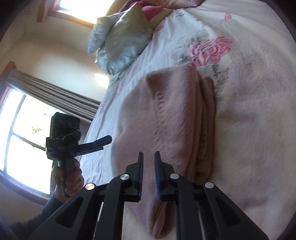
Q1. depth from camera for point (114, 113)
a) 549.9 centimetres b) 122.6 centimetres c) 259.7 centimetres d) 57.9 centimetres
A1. d)

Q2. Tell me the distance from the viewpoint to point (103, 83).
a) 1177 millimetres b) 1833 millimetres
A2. b)

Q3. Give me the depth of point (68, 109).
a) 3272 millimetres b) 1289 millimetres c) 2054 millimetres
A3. b)

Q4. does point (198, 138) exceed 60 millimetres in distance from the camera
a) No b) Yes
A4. b)

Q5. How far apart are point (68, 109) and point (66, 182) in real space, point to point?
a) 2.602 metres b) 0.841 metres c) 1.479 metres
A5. c)

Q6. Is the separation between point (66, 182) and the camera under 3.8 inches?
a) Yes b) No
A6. b)

